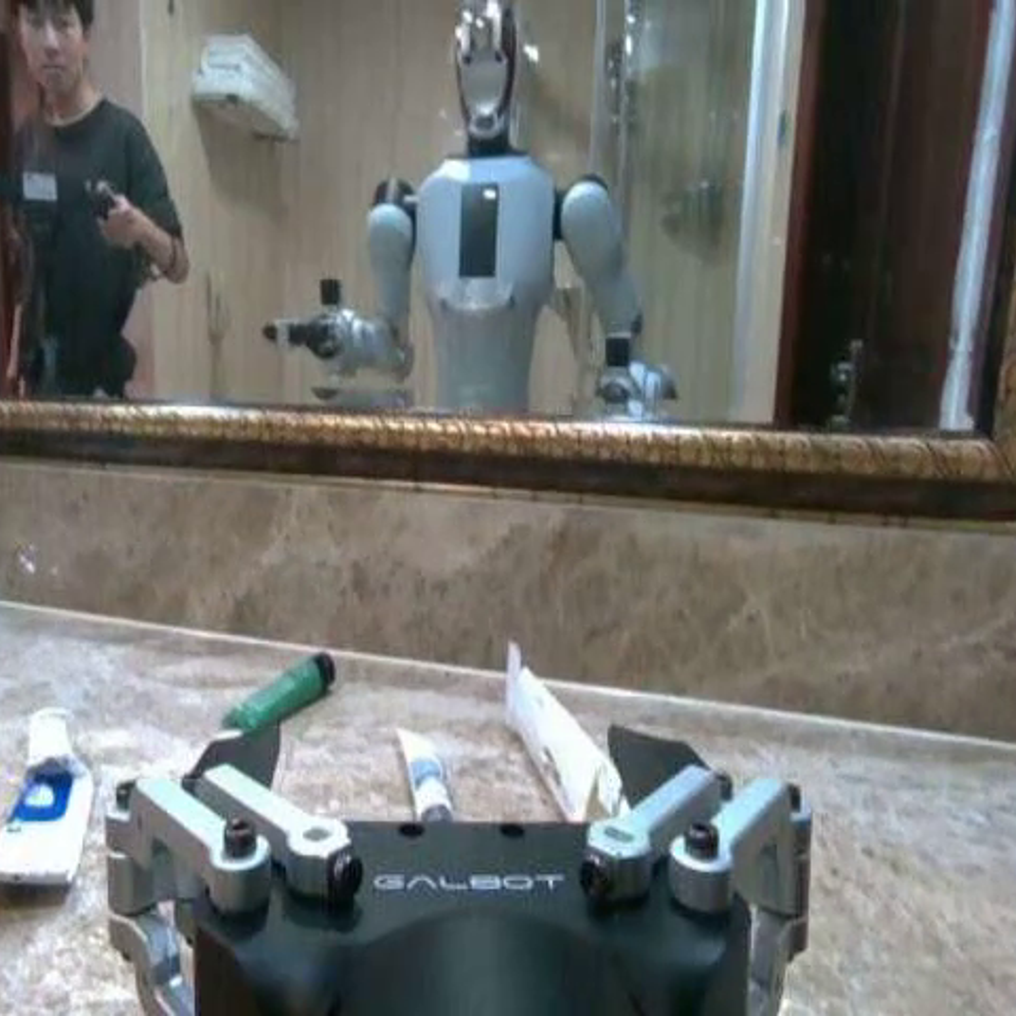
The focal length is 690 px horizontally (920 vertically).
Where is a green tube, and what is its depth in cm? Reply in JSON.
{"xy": [307, 682], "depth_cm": 58.2}
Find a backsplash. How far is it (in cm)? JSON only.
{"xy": [934, 629], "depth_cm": 51.9}
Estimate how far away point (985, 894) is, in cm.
37.9
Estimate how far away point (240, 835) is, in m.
0.123
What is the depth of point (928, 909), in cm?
37.1
